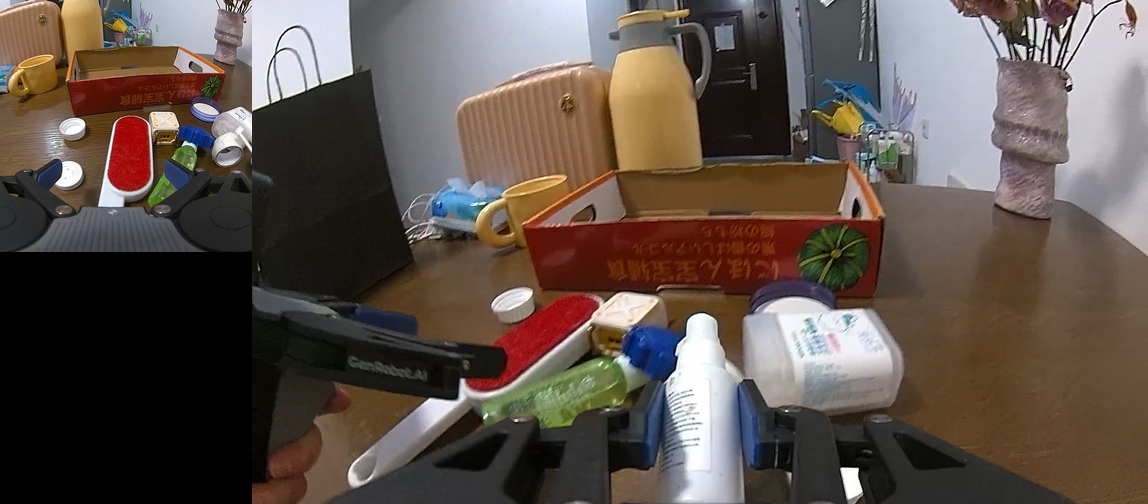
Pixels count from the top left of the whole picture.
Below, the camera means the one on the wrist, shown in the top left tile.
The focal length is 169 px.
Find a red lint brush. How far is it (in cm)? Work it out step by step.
Location: (130, 156)
Edge pixels: (107, 155), (153, 162)
Size in pixels = sqrt((153 - 107)**2 + (162 - 155)**2) = 47 px
Physical size ~ 5.4 cm
Distance = focal length * physical size / size in pixels = 169 * 5.4 / 47 = 19.4 cm
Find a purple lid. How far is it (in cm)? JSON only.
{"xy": [206, 108], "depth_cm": 30.9}
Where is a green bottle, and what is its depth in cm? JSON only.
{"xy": [187, 155], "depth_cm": 18.4}
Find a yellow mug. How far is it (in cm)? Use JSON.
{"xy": [35, 78], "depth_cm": 36.3}
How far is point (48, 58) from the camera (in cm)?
40.9
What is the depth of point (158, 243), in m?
0.041
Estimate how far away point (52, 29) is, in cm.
44.5
